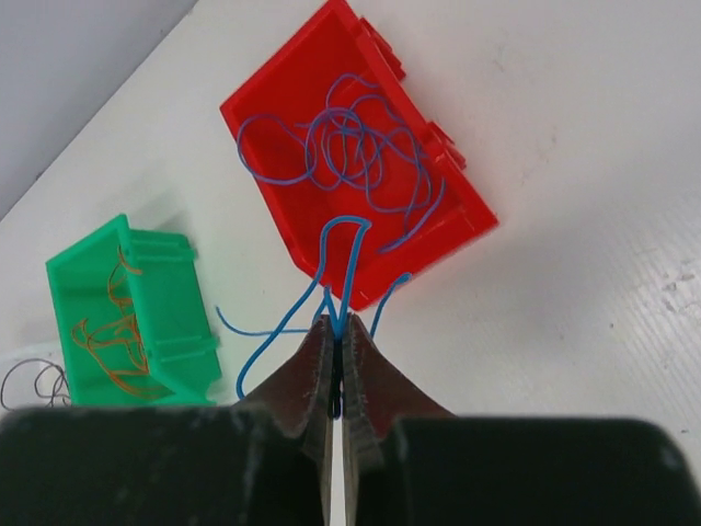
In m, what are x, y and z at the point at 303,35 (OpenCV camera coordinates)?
(-0.033, -0.155, 0.320)

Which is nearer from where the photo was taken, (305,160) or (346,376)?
(346,376)

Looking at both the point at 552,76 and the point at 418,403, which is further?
the point at 552,76

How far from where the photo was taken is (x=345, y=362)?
0.335 ft

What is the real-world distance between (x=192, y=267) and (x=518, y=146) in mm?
311

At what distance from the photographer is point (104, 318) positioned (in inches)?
18.02

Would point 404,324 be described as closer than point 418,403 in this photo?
No

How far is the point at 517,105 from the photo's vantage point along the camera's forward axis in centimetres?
33.1

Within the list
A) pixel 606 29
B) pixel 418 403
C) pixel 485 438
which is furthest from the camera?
pixel 606 29

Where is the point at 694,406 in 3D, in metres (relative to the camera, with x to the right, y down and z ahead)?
(0.202, 0.084, 0.279)

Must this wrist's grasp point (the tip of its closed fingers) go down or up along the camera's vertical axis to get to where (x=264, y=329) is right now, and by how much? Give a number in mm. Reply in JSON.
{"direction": "down", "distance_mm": 42}

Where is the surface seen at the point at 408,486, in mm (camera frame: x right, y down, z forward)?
(4, 14, 30)

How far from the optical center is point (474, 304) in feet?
1.112

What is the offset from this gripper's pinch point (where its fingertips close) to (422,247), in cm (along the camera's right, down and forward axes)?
(5.3, -2.8, 16.8)

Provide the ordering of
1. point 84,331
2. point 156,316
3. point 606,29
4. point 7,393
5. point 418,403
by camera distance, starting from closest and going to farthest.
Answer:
point 418,403
point 606,29
point 156,316
point 84,331
point 7,393

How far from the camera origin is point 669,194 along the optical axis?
289 mm

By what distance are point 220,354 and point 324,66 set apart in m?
0.271

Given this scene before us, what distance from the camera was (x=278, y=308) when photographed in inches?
16.34

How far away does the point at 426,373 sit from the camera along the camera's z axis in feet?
1.159

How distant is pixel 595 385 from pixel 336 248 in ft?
0.642

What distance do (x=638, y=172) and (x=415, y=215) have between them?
0.477ft

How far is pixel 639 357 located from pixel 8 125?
25.82 inches

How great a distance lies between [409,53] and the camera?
0.369 m

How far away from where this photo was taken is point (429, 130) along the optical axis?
0.278 m

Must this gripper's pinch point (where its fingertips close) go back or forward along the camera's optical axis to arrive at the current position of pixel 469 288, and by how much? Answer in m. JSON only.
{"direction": "forward", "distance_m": 0.191}

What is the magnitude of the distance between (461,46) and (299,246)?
192mm

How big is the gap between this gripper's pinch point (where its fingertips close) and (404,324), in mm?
220
